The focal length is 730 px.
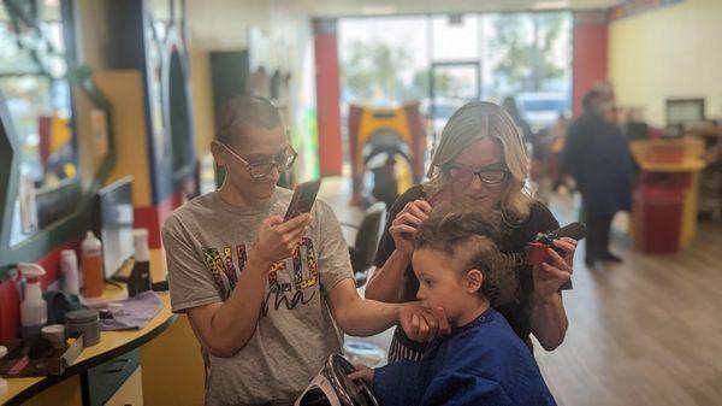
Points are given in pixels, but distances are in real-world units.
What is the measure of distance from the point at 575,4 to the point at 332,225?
10.8m

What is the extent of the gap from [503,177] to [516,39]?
1142 centimetres

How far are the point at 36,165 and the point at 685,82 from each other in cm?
790

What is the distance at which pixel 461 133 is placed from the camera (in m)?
1.71

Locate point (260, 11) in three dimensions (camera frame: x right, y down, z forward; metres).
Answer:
(-1.00, -1.90, 7.24)

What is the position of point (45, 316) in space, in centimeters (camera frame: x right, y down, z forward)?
(-105, 38, 243)

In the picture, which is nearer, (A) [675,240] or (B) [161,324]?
(B) [161,324]

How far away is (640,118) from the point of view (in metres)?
9.80

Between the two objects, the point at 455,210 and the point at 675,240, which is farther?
the point at 675,240

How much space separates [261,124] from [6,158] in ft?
4.70

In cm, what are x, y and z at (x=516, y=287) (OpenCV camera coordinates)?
(34, 18, 158)

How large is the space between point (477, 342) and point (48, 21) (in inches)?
104

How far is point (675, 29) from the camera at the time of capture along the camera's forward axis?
9633 millimetres

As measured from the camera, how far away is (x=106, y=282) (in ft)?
9.80

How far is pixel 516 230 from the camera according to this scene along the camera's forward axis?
167 centimetres

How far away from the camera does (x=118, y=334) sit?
2.36 metres

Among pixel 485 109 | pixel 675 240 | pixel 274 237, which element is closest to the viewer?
pixel 274 237

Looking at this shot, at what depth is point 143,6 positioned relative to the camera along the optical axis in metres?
3.69

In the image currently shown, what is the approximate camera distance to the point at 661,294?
5.20 metres

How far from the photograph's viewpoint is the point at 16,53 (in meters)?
3.33

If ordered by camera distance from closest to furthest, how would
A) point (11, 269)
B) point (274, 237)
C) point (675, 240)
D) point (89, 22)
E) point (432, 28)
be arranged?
point (274, 237)
point (11, 269)
point (89, 22)
point (675, 240)
point (432, 28)

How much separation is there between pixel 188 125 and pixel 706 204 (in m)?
5.81

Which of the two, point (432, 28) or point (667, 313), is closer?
point (667, 313)
